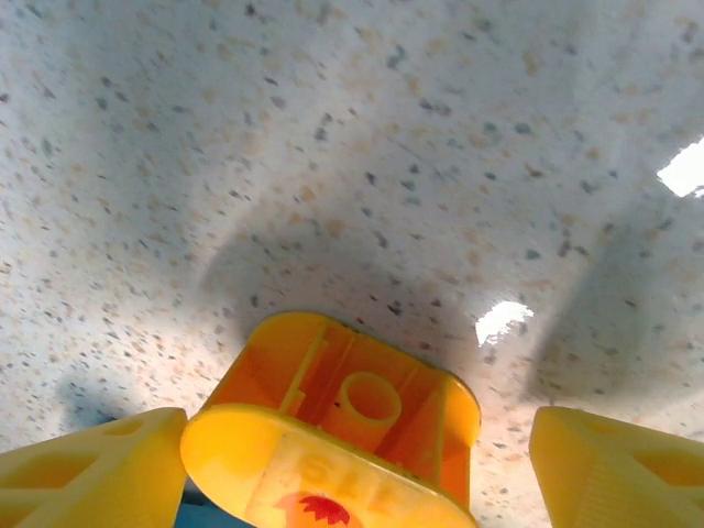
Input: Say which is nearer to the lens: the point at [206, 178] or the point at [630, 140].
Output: Comparing the point at [206, 178] and the point at [630, 140], the smaller distance from the camera belongs to the point at [630, 140].
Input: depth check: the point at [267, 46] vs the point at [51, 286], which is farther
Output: In this photo, of the point at [267, 46] and the point at [51, 286], the more distant one is the point at [51, 286].
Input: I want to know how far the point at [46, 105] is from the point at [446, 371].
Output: The distance of the point at [46, 105] from the point at [446, 371] is about 10.7 centimetres.
